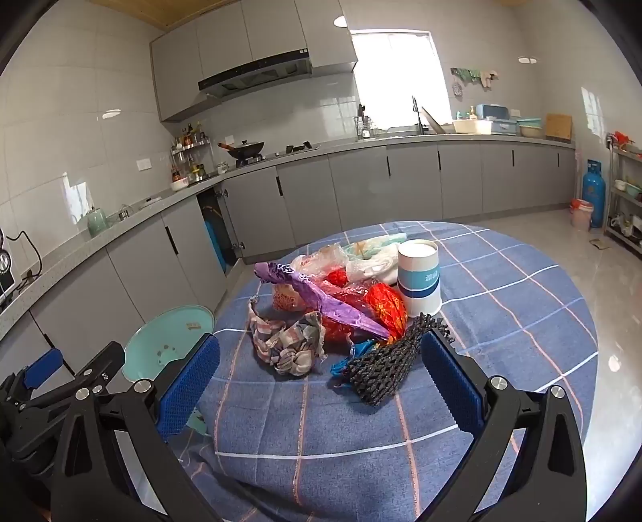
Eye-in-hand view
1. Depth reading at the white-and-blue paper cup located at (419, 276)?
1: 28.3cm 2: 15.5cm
1
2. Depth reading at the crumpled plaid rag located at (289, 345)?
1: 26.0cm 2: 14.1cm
1
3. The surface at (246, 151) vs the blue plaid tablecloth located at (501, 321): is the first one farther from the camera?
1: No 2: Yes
2
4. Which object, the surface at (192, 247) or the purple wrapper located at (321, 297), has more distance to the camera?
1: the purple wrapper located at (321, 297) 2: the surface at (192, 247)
2
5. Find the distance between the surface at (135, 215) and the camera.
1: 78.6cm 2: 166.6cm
1
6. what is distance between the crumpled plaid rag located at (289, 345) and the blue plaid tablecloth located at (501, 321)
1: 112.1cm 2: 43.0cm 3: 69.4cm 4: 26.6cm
4
